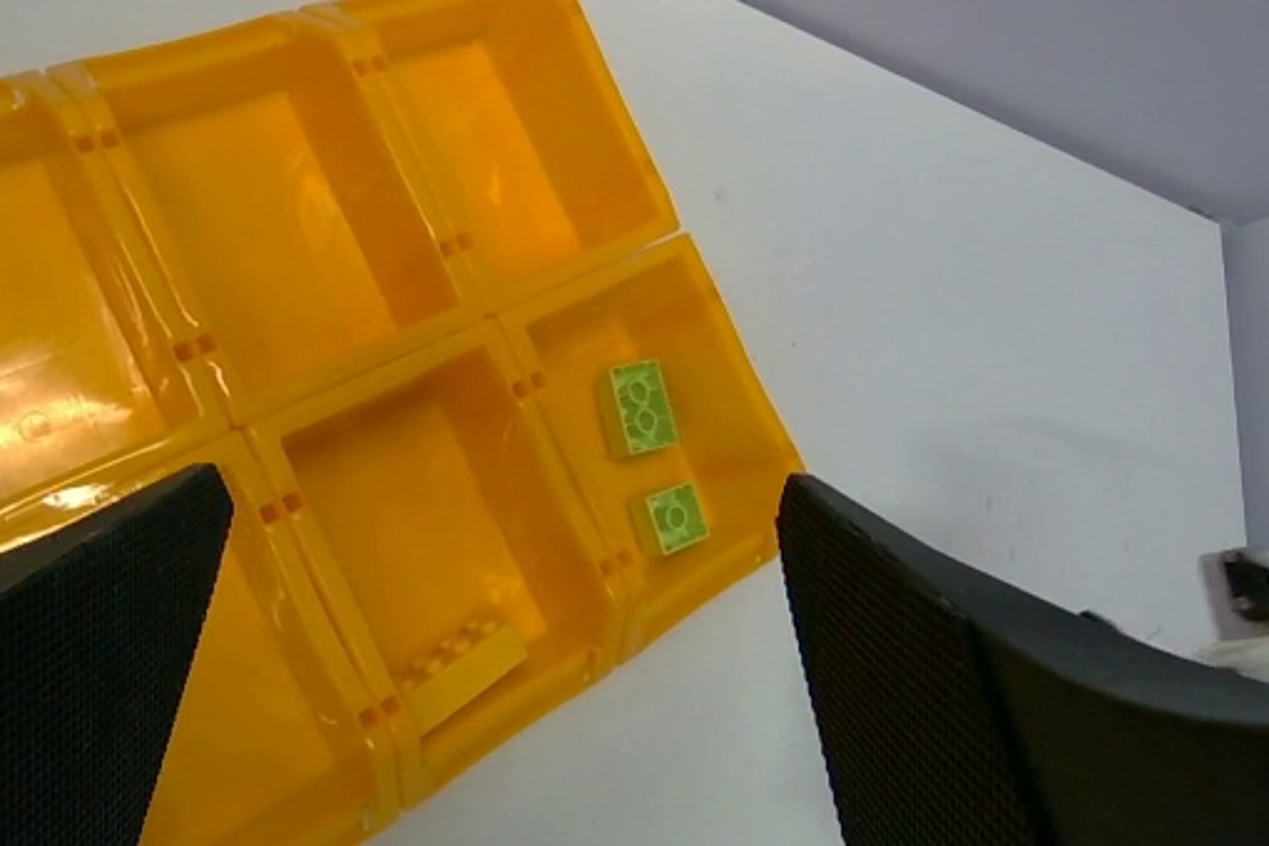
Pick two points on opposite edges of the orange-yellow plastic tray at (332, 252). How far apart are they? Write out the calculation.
Actual span ≈ 34.8 cm
Edges: (119, 56), (471, 761)
Apparent span = √((471 - 119)² + (761 - 56)²) = 788 px
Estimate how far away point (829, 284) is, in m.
0.625
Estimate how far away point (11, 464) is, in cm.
40.6
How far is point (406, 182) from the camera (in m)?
0.429
